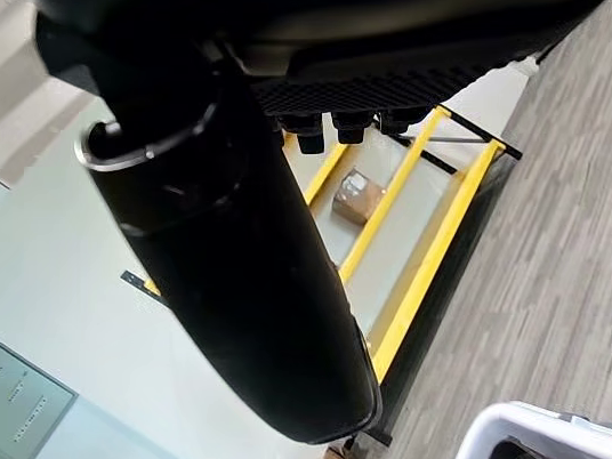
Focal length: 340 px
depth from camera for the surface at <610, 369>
76.6cm
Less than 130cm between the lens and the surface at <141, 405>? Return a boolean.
false
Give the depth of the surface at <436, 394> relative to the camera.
139.6cm
